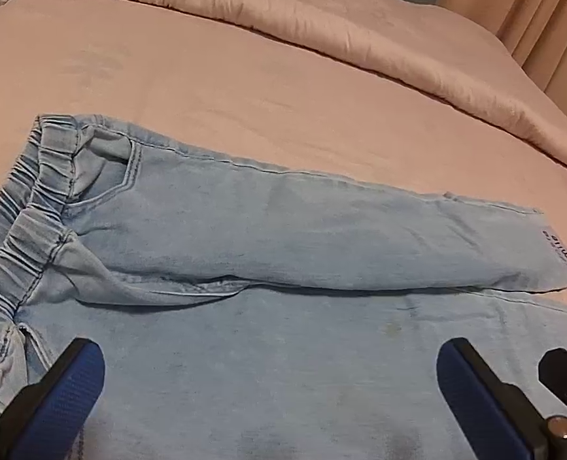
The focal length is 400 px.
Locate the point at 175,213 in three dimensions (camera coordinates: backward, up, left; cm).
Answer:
(-29.6, 1.2, 8.2)

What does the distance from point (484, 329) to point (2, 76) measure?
559 millimetres

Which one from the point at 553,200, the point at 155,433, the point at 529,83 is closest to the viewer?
the point at 155,433

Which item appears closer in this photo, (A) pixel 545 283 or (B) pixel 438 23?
(A) pixel 545 283

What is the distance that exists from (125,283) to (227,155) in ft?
0.597

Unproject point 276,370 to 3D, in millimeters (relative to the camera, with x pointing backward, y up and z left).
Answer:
(-235, -86, 4)

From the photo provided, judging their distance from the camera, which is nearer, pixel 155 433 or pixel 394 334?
pixel 155 433

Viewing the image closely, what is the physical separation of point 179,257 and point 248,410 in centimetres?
11.1

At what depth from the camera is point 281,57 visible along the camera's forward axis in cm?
59.4

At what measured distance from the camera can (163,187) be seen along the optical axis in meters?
0.310

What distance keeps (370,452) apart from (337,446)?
0.022 metres

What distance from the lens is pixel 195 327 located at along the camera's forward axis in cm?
23.8

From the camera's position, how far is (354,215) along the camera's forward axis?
1.208ft

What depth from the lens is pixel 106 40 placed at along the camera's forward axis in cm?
47.4

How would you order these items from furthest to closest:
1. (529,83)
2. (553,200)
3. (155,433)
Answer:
(529,83) > (553,200) > (155,433)

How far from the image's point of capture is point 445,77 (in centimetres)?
68.6

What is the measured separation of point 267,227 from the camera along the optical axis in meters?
0.320

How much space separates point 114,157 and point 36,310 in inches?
6.09

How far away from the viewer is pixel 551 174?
0.689 meters

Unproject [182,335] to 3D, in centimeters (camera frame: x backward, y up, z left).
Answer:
(-23.1, -6.4, 6.1)

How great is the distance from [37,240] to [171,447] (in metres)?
0.140

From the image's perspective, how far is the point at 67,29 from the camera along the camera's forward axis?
469 millimetres

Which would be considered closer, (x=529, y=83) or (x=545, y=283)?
(x=545, y=283)
